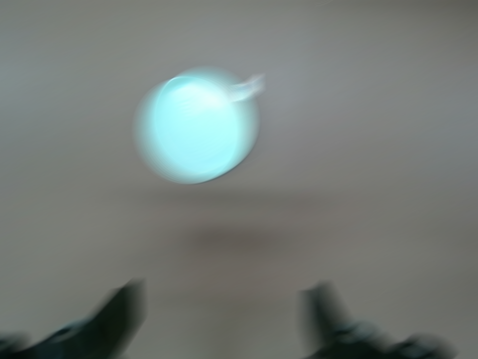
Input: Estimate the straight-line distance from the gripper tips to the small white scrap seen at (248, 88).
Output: 41.0 centimeters.
